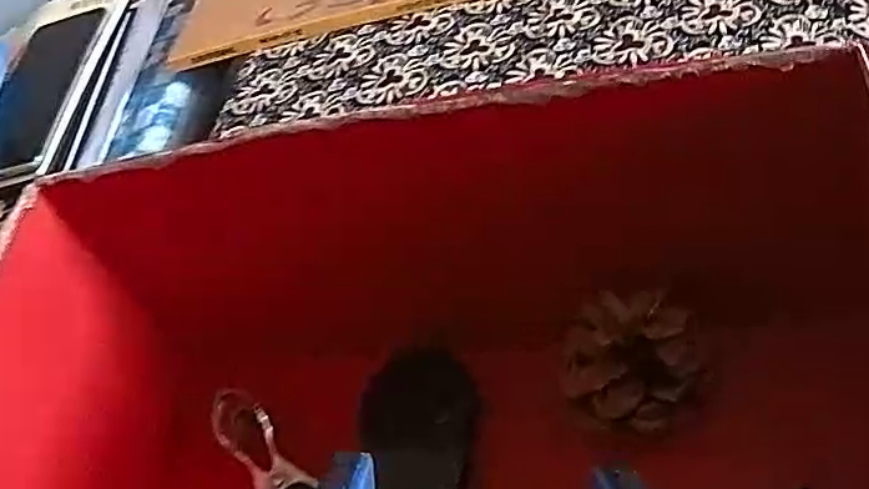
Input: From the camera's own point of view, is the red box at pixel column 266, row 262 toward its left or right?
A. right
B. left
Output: B
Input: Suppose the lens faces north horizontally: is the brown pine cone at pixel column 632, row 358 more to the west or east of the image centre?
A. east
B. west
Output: A
